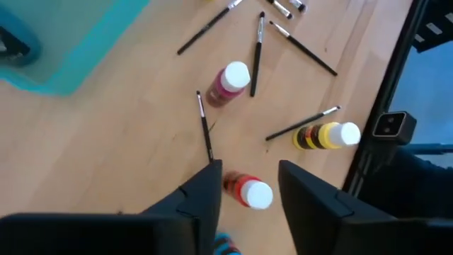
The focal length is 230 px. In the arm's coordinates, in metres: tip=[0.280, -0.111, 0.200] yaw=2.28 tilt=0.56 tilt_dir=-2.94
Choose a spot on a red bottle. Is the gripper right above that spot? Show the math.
Red bottle: at (249, 191)
Where the gripper would land: (191, 164)
Offset right in the image ≈ 0.044 m
Offset up in the image ≈ -0.025 m
Image right, in the arm's axes = (cos(yaw), sin(yaw)) = (cos(2.28), sin(2.28)) = (-0.651, 0.759)
Image up, in the arm's axes = (-sin(yaw), cos(yaw)) = (-0.759, -0.651)
Move = offset right × image right + offset up × image up = 0.044 × (-0.651, 0.759) + (-0.025) × (-0.759, -0.651) = (-0.010, 0.050) m
Target = tip + move = (0.280, -0.111) + (-0.010, 0.050) = (0.270, -0.061) m
Distance to move = √((-0.010)² + 0.050²) = 0.051 m
Lined up (within 0.02 m)? 0.051 ≥ 0.02, so no
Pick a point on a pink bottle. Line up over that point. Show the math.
Pink bottle: at (230, 81)
Where the gripper would land: (191, 164)
Offset right in the image ≈ 0.023 m
Offset up in the image ≈ 0.082 m
Image right, in the arm's axes = (cos(yaw), sin(yaw)) = (cos(2.28), sin(2.28)) = (-0.651, 0.759)
Image up, in the arm's axes = (-sin(yaw), cos(yaw)) = (-0.759, -0.651)
Move = offset right × image right + offset up × image up = 0.023 × (-0.651, 0.759) + 0.082 × (-0.759, -0.651) = (-0.077, -0.036) m
Target = tip + move = (0.280, -0.111) + (-0.077, -0.036) = (0.203, -0.147) m
Distance to move = √((-0.077)² + (-0.036)²) = 0.085 m
Lined up already (within 0.02 m)? 0.085 ≥ 0.02, so no
